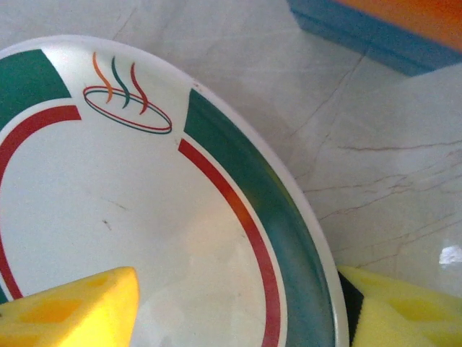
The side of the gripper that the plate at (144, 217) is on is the left.
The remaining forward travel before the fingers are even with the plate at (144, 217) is 0.015 metres.
